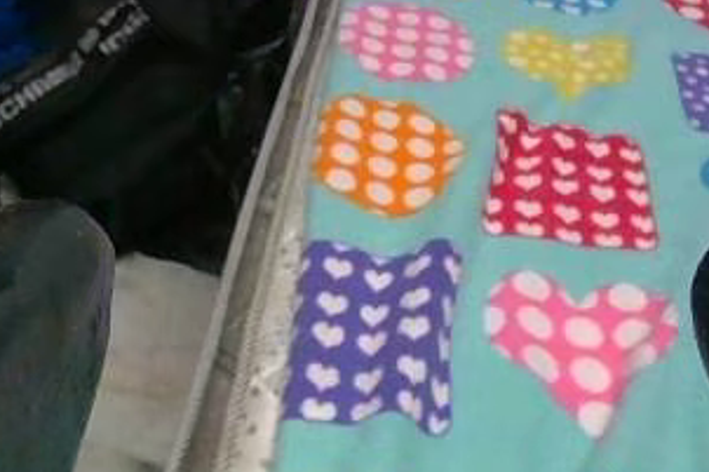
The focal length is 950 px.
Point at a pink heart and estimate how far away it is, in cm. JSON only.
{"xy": [588, 346], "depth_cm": 61.0}
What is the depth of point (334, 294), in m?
0.607
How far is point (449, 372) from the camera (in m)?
0.574
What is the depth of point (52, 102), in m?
1.193
